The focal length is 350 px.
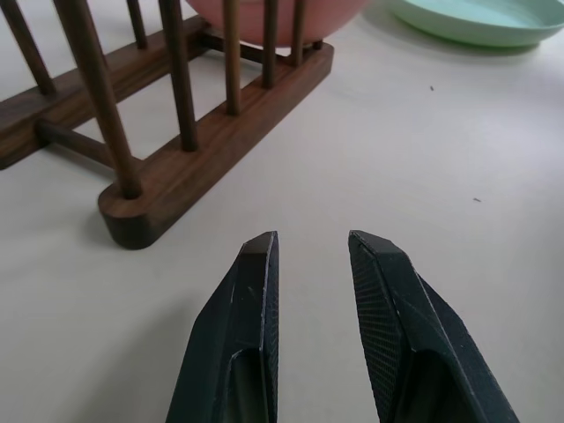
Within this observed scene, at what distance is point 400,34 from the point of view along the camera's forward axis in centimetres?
33.1

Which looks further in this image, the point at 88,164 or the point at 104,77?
the point at 88,164

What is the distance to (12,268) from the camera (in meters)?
0.134

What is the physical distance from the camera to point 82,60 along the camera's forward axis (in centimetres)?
10.2

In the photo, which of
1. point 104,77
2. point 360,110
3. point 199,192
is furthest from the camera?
point 360,110

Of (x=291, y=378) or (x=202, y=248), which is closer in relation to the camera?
(x=291, y=378)

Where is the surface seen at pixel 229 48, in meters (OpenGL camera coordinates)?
(-0.025, 0.077, -0.161)

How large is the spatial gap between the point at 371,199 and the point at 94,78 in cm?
13.0

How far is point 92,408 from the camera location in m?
0.104

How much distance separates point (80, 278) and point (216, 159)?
3.05 inches

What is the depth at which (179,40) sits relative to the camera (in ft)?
0.426

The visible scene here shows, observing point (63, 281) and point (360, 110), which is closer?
point (63, 281)

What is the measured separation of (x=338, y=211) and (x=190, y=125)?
0.080m

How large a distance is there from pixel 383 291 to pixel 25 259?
141mm

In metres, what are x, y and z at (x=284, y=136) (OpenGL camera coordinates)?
(0.001, 0.046, -0.210)

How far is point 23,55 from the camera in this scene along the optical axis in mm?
178

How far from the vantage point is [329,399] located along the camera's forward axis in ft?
0.347

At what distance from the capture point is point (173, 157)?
157 millimetres

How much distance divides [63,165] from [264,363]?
16.9cm

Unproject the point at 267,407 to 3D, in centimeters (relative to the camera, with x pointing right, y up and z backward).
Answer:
(-0.3, -3.7, -6.5)

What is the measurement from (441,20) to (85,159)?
1.028 ft

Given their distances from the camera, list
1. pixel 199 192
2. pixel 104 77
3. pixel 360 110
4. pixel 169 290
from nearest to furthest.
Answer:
pixel 104 77, pixel 169 290, pixel 199 192, pixel 360 110

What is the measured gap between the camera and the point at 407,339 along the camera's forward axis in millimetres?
61
